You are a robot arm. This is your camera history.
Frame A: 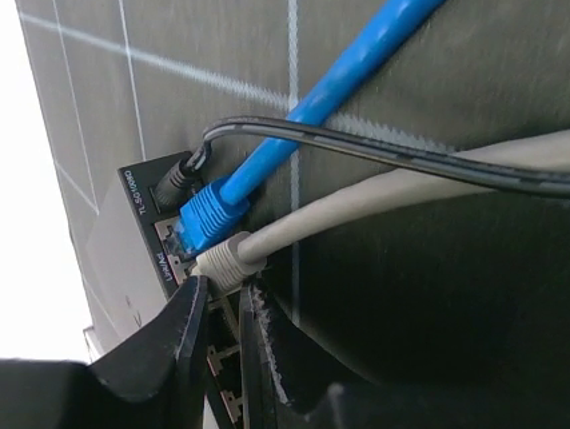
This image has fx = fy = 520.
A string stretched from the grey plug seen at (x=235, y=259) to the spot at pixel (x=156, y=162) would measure 2 in.
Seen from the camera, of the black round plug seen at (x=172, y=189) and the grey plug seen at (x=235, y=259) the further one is the black round plug.
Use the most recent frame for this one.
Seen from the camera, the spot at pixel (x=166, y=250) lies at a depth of 6 in.
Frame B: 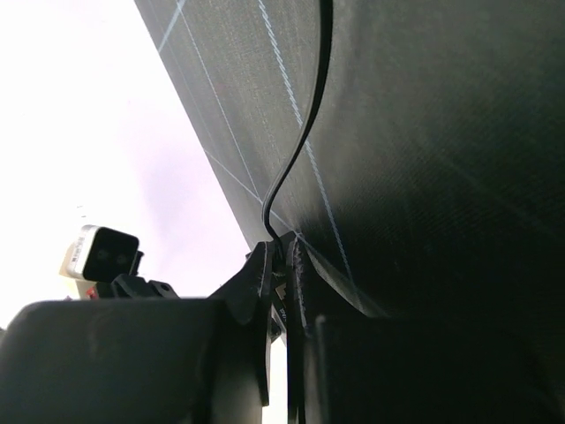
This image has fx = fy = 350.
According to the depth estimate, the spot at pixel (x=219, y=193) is 19 in from the camera.
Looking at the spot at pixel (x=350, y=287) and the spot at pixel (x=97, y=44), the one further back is the spot at pixel (x=97, y=44).
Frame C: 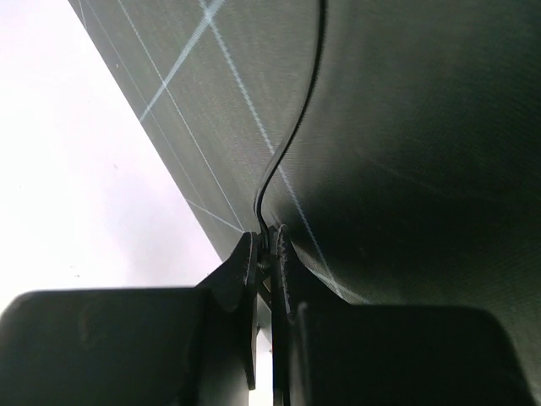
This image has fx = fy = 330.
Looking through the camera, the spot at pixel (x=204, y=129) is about 7 in away.
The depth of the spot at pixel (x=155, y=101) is 10 in.
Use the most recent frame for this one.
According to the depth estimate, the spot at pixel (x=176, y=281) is 19 in from the camera.
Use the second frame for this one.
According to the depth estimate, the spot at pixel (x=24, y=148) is 15 in from the camera.
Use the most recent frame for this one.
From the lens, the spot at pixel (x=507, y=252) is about 2 in away.
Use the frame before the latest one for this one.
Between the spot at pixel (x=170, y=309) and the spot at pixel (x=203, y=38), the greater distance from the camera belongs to the spot at pixel (x=203, y=38).
